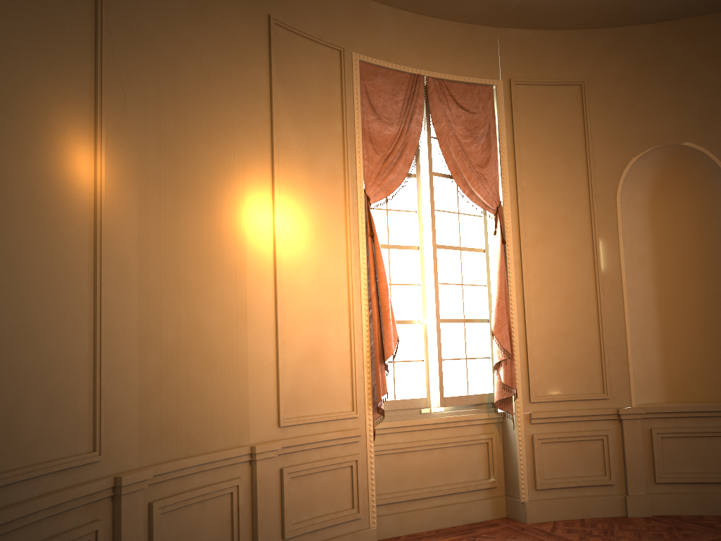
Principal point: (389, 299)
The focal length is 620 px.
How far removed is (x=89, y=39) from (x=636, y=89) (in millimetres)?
4481

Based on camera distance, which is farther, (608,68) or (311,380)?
(608,68)

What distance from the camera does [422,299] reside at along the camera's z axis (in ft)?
17.1

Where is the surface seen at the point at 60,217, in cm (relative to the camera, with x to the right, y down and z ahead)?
(-144, -36, 273)

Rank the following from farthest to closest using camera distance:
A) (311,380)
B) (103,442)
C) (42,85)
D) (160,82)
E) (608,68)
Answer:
(608,68) > (311,380) > (160,82) > (103,442) > (42,85)

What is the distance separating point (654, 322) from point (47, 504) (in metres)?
5.05

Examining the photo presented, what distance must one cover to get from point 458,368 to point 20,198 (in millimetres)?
3537

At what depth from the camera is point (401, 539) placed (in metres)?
4.79

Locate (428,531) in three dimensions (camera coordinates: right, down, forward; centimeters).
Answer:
(31, 185, 498)

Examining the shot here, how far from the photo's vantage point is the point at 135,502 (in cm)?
301

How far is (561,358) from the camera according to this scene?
5310 millimetres

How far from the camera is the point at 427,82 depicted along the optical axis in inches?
206

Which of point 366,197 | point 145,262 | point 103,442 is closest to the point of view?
point 103,442

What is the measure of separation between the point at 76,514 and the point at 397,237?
320 centimetres

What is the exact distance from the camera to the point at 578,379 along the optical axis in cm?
531

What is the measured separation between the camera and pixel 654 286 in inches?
228

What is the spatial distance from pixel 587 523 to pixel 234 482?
2923 millimetres

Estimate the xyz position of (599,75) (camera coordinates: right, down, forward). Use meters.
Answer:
(1.88, -2.00, 5.58)

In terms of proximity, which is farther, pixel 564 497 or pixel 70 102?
pixel 564 497

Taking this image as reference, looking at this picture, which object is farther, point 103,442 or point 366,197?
point 366,197

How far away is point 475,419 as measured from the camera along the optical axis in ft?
17.3

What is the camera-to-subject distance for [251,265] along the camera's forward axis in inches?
157

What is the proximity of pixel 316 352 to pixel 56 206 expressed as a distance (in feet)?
6.72
